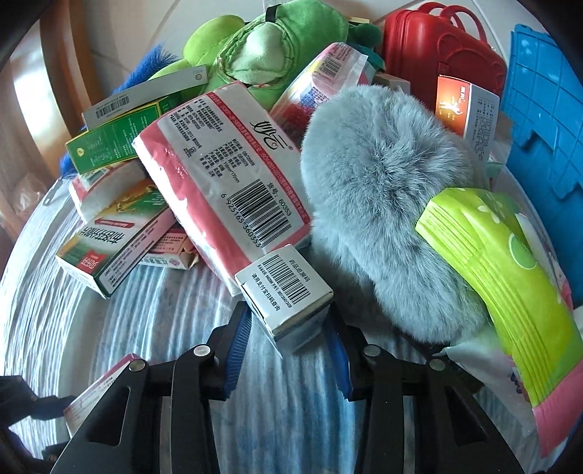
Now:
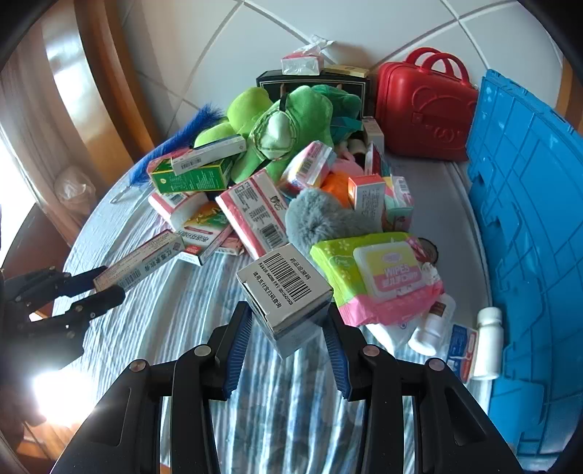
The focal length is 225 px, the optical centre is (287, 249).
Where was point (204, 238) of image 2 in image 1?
[117, 235]
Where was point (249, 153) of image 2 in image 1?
[212, 83]
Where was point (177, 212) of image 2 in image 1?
[92, 196]
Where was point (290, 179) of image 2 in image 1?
[295, 97]
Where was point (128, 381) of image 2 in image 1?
on the gripper
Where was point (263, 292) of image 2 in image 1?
moved
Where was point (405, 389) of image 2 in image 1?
on the gripper
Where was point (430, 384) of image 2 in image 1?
on the gripper
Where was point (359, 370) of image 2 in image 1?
on the gripper
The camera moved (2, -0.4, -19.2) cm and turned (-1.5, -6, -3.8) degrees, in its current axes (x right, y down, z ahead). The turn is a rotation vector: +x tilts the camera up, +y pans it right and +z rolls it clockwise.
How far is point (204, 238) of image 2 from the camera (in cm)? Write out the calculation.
In image 1: (117, 235)
Lens distortion: too large to triangulate
Depth by eye ≈ 33.2 cm
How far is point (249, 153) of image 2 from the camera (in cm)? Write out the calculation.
In image 1: (212, 83)
Lens distortion: too large to triangulate
Depth by eye ≈ 35.9 cm
